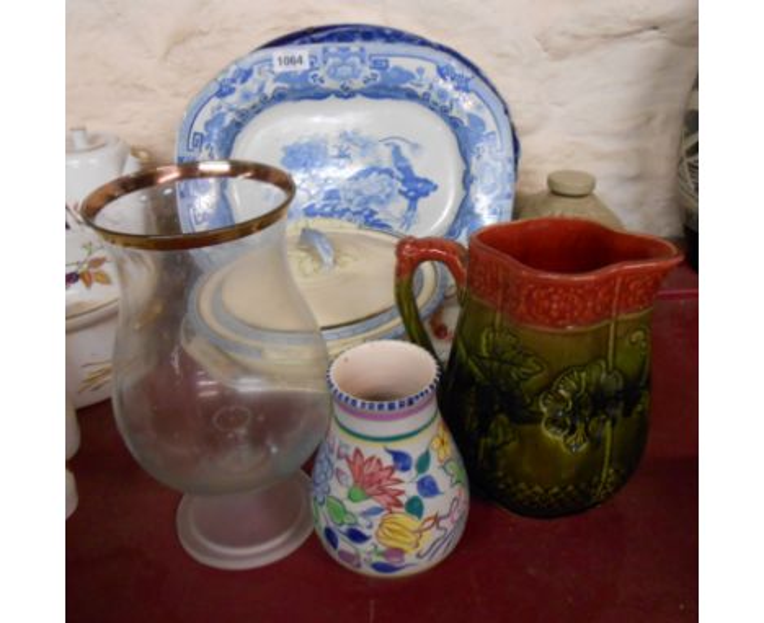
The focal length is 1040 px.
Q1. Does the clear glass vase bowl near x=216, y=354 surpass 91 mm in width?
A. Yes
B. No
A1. A. Yes

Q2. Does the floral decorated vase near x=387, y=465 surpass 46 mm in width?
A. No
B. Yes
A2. B. Yes

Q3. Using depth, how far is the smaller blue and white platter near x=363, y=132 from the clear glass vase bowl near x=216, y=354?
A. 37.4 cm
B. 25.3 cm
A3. A. 37.4 cm

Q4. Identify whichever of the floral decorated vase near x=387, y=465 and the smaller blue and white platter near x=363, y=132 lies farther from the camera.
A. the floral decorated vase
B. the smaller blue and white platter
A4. B. the smaller blue and white platter

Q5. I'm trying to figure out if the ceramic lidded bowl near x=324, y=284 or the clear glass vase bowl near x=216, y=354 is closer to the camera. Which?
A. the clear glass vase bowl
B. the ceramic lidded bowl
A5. A. the clear glass vase bowl

